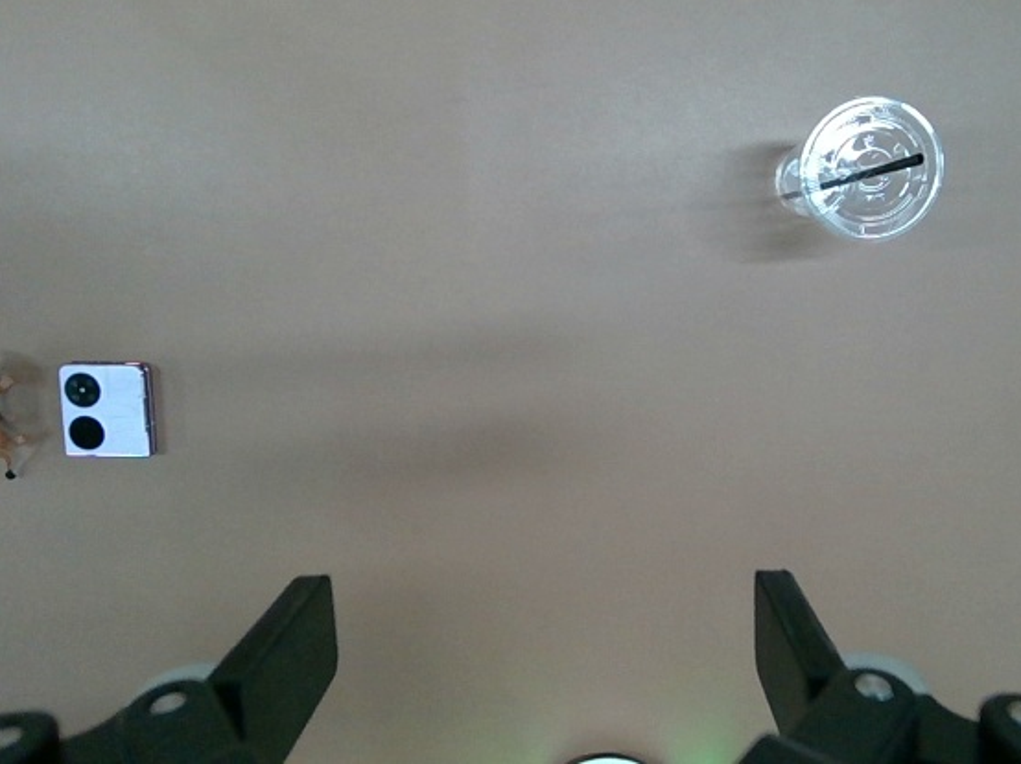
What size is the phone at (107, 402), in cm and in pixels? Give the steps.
Real size ≈ 8.6 cm
Endpoints: (107, 363), (107, 455)
Size in the image = 455 - 363 = 92 px
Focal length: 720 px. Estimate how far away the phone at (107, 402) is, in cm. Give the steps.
Depth = focal length * real size / size in the image = 720 * 8.6 / 92 = 67.3 cm
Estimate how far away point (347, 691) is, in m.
0.698
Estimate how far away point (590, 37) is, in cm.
60.0
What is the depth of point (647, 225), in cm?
62.3
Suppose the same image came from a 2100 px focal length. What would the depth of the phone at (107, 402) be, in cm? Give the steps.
Depth = focal length * real size / size in the image = 2100 * 8.6 / 92 = 196.3 cm
